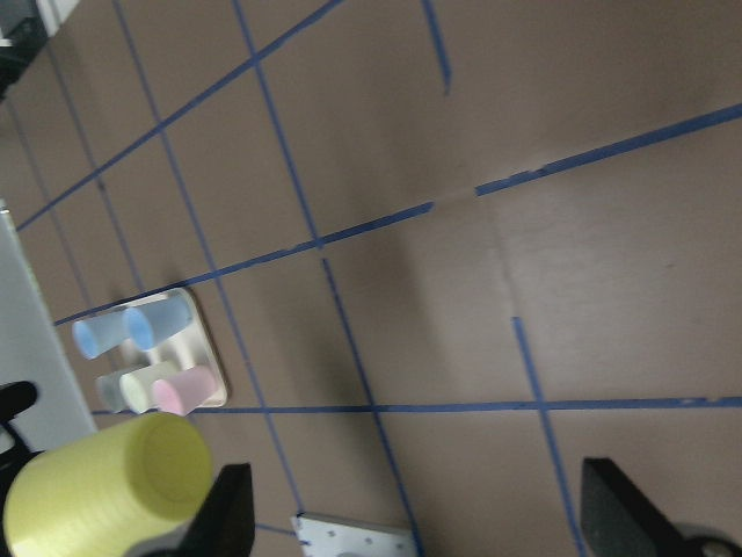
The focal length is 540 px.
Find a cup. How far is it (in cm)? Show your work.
Position in the image: (179, 393)
Edges: (178, 372), (192, 410)
Size in the image = √((192 − 178)² + (410 − 372)²) = 40 px
Actual size ≈ 6.8 cm
Distance = focal length × actual size ÷ size in the image = 540 × 6.8 ÷ 40 = 91.8 cm
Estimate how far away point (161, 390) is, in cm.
89.3
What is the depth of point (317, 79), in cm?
61.5
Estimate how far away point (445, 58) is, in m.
0.519
